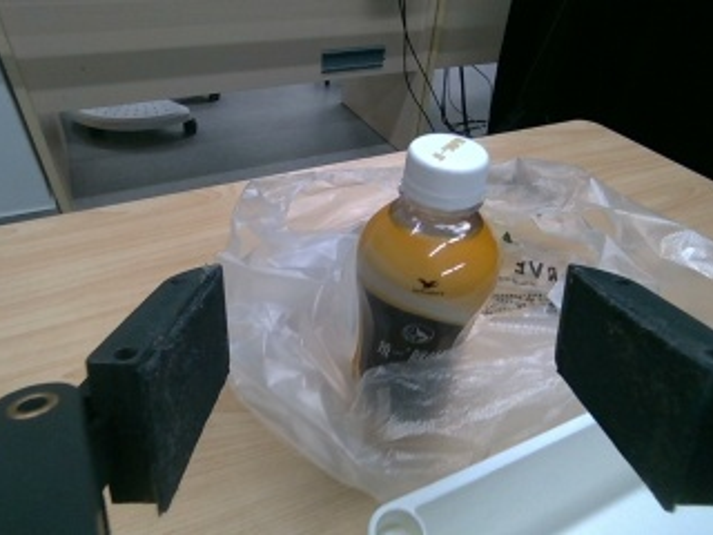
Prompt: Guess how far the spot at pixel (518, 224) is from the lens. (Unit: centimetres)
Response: 34.8 cm

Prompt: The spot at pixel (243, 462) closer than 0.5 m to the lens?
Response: Yep

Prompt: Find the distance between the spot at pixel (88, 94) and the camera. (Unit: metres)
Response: 1.218 m

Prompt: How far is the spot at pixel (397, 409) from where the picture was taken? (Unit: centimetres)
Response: 18.4 cm

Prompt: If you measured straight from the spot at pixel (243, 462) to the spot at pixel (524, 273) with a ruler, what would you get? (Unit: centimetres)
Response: 23.1 cm

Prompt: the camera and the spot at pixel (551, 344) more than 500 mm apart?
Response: Nope

